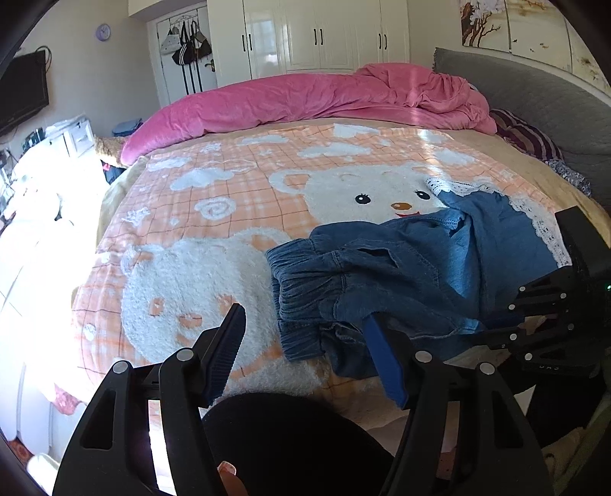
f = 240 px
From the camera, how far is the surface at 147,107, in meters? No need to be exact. Its depth is about 2.06 m.
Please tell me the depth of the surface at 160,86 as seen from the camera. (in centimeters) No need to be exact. Its depth is about 221 cm.
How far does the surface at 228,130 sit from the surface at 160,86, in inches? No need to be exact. approx 114 in
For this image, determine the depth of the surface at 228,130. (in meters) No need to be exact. The surface at 228,130 sits about 0.76 m away.
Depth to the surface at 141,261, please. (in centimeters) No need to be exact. About 28 cm.
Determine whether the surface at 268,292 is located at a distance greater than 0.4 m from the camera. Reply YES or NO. NO
